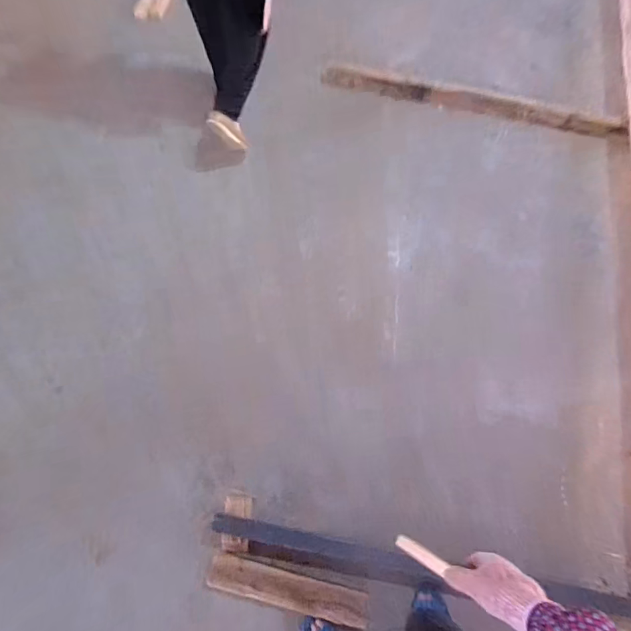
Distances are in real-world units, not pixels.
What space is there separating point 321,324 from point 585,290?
895mm

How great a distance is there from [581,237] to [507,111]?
1.840 ft

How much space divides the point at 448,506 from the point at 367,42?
2037 mm

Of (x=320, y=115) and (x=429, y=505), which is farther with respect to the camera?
(x=320, y=115)

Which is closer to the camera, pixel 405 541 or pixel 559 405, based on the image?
pixel 405 541

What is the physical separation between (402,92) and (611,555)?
65.58 inches

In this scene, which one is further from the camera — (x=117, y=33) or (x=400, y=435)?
(x=117, y=33)

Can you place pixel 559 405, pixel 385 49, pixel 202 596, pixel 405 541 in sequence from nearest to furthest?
1. pixel 405 541
2. pixel 202 596
3. pixel 559 405
4. pixel 385 49

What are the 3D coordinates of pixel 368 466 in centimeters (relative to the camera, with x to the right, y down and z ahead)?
(15.4, 43.8, 120.0)

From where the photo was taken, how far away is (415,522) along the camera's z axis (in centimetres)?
114.3

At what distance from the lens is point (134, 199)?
4.803 ft

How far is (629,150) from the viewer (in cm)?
158.7

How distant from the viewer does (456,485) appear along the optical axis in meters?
1.200

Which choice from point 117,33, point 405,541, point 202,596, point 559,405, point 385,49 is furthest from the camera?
point 385,49

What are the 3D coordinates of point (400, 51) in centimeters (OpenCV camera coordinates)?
(40.6, -125.9, 203.0)

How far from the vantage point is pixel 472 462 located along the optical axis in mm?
1232

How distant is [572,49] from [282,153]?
147.0 cm

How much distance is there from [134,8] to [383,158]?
1.286 meters

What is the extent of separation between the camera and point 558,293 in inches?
56.23

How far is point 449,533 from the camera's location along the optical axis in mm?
1141

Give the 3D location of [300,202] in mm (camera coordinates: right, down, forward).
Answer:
(-52, -393, 1461)

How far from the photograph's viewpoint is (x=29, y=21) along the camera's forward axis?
1770mm

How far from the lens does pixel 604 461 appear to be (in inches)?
47.18
